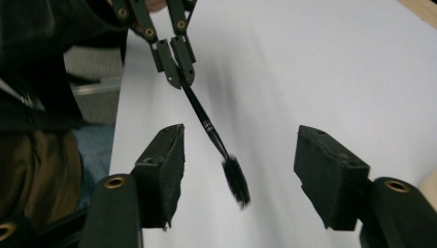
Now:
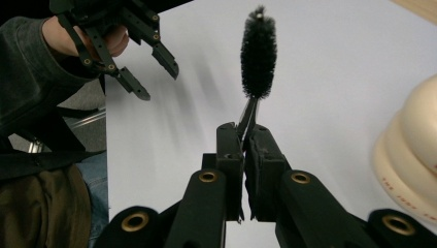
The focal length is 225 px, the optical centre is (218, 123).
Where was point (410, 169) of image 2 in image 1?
out of view
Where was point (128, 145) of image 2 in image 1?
[138, 121]
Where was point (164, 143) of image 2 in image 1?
hidden
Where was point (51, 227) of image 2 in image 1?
[33, 194]
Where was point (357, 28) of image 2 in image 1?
[404, 52]
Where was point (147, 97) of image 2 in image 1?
moved
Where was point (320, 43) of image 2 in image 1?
[362, 60]
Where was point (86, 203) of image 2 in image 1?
[76, 175]
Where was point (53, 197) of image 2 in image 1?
[42, 161]
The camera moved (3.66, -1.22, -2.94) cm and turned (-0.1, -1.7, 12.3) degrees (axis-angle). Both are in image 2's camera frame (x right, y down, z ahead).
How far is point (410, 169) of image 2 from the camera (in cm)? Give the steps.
Match in image 1: out of view, so can't triangulate
Depth by eye ≈ 16.9 cm
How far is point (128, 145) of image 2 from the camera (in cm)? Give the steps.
Match in image 1: (138, 121)
Lens distortion: small
Corrected for the turn = (138, 121) rotated by (0.1, 1.7, -12.3) degrees = (147, 137)
Parallax in x = 147 - 128 = 19 px
Pixels from centre = 147 - 218 = -71 px
Depth = (focal length · move right - pixels from centre · move ahead) / parallax = (225 · 3.66 - (-71) · (-2.94)) / 19 = (823.5 - 208.74) / 19 = 614.76 / 19 = 32.4 cm
